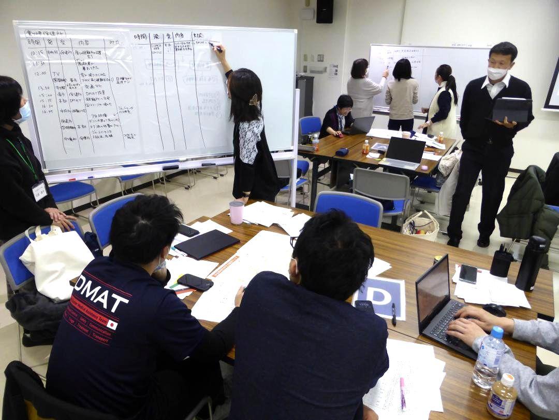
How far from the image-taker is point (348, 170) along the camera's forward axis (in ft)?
13.8

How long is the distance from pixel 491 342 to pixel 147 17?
16.1 feet

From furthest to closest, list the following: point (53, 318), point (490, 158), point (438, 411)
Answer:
1. point (490, 158)
2. point (53, 318)
3. point (438, 411)

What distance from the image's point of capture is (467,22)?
5.71 meters

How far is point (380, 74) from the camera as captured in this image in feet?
21.0

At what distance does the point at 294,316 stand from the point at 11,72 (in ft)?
12.6

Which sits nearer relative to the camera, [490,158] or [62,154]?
[62,154]

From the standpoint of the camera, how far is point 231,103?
2928mm

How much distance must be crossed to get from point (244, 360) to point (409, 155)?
10.4 ft

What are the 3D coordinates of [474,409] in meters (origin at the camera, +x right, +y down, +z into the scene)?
(0.60, 0.61, 1.13)

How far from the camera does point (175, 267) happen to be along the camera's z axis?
5.93 ft

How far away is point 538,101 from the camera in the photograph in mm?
5457

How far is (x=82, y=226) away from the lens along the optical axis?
12.9 ft

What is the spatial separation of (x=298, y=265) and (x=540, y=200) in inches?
117

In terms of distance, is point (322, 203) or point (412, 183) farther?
point (412, 183)

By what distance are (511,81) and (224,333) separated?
316 cm

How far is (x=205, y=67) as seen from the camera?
278 centimetres

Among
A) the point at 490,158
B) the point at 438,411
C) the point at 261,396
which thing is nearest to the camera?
the point at 261,396

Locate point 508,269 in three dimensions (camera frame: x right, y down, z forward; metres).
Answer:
(1.08, 0.28, 1.75)

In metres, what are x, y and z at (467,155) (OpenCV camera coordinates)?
(1.75, -0.51, 3.45)

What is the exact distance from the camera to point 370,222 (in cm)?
243

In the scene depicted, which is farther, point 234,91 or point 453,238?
point 453,238

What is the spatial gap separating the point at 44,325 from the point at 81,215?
2.51m
